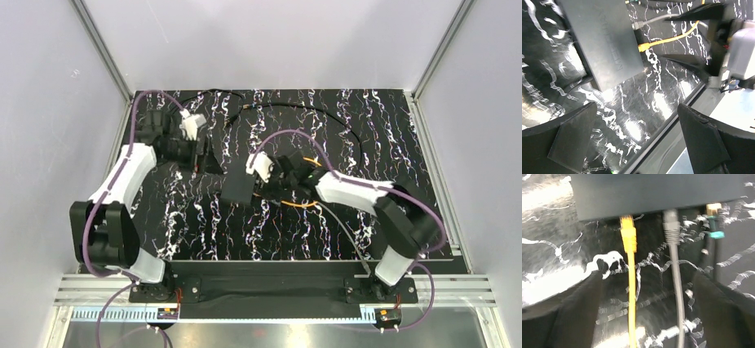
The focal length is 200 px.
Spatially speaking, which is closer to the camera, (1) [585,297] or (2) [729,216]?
(1) [585,297]

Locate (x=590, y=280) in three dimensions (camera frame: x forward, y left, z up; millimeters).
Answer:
(126, 30, -12)

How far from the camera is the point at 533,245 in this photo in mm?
189

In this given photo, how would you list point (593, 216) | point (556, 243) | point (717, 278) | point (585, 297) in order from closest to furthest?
point (585, 297), point (593, 216), point (556, 243), point (717, 278)

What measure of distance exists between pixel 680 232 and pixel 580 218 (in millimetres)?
100

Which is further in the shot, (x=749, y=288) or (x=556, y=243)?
(x=749, y=288)

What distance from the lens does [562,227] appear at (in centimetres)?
19.0

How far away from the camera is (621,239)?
0.198 metres

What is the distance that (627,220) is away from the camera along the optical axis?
0.179m

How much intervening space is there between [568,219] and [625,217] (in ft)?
0.181

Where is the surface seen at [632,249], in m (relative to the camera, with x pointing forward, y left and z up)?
(0.187, 0.006, 0.011)

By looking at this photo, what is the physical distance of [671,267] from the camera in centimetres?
20.9

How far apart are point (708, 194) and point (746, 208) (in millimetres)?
65

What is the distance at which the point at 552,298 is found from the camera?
0.319ft

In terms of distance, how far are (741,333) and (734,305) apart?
1.3 centimetres

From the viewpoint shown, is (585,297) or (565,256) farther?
(565,256)

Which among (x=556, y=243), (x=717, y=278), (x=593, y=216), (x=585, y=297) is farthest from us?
(x=717, y=278)

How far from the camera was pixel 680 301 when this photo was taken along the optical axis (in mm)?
213

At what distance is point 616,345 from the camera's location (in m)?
0.211

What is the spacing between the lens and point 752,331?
0.214 feet

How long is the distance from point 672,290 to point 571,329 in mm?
136

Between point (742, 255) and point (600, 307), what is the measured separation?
0.164 metres

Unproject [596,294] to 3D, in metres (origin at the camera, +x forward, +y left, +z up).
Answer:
(0.135, 0.028, -0.022)
